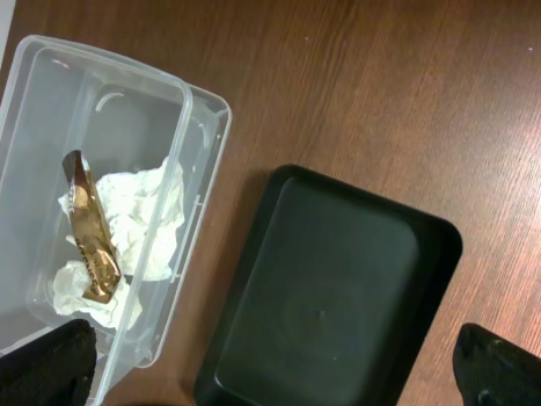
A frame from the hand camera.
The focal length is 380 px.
whats closer to the camera the spot at (175, 278) or the spot at (448, 338)
The spot at (448, 338)

From where the camera stands, is the spot at (454, 282) or the spot at (197, 354) closer?
The spot at (454, 282)

Now determine: the spot at (177, 139) or the spot at (437, 341), which is farther from the camera?
The spot at (437, 341)

How far off is the spot at (122, 236) from whoever took this picture?
16.2 inches

